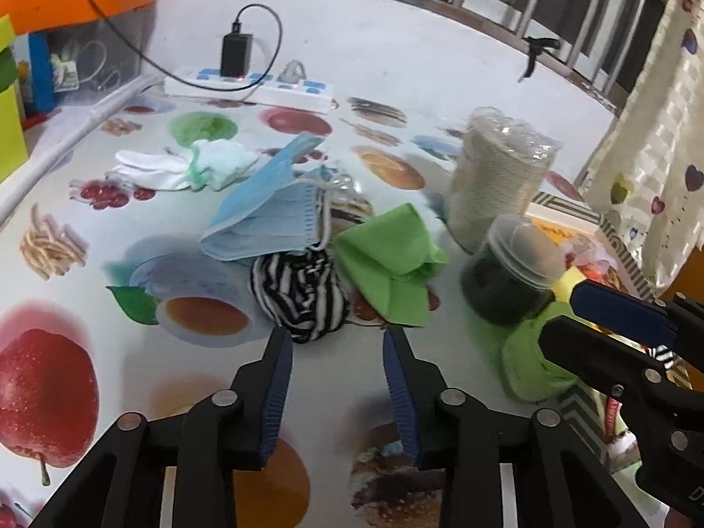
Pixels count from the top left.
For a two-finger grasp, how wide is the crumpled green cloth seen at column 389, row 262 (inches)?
2.3 inches
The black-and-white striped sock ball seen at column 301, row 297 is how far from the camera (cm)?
18.1 centimetres
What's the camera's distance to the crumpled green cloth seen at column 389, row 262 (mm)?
209 millimetres
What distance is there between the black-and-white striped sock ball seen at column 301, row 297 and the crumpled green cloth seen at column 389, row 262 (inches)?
2.5 inches
